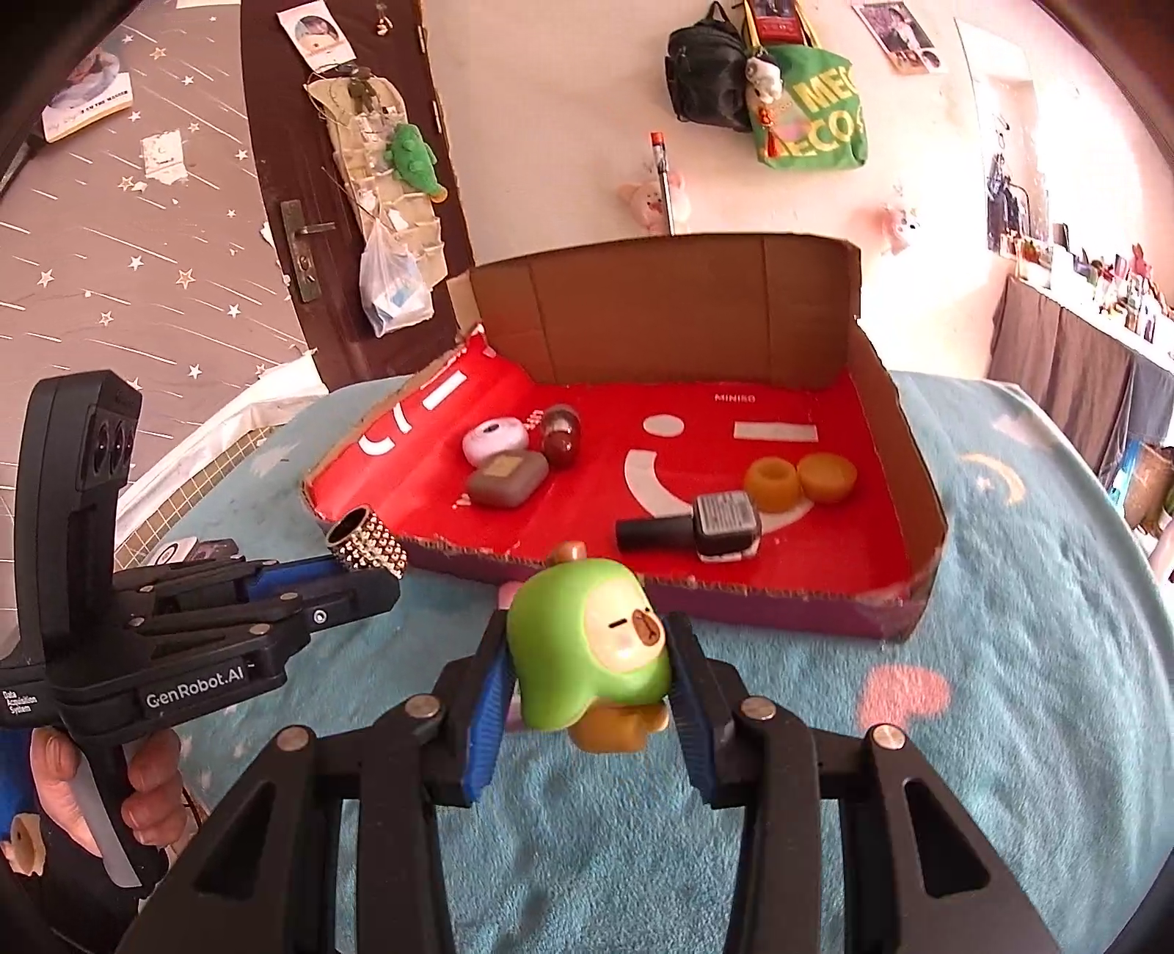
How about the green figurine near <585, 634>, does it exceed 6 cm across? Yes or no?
no

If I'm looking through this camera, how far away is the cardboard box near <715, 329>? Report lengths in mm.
approximately 355 mm

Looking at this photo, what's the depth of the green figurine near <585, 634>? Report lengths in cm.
approximately 9.1 cm

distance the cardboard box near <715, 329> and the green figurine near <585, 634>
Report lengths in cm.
approximately 33.9 cm

